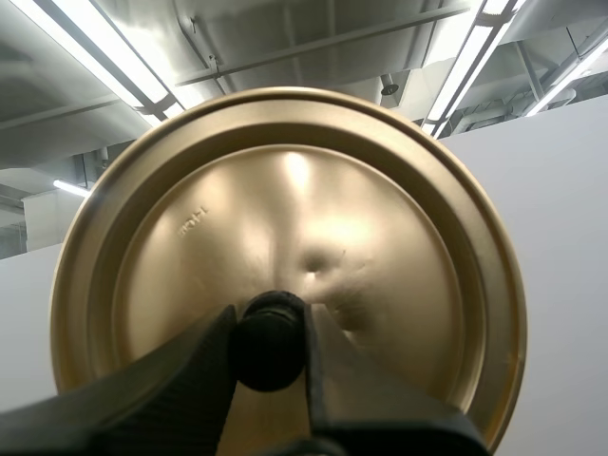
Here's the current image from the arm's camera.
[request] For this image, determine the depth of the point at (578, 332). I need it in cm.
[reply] 34.0 centimetres
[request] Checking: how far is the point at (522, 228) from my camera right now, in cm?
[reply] 36.2 centimetres
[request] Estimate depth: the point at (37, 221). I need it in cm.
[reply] 367.5 centimetres
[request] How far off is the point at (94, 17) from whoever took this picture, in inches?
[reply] 55.5 inches
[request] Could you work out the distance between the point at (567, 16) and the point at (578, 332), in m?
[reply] 2.708 metres
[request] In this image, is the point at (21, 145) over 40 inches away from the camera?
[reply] Yes
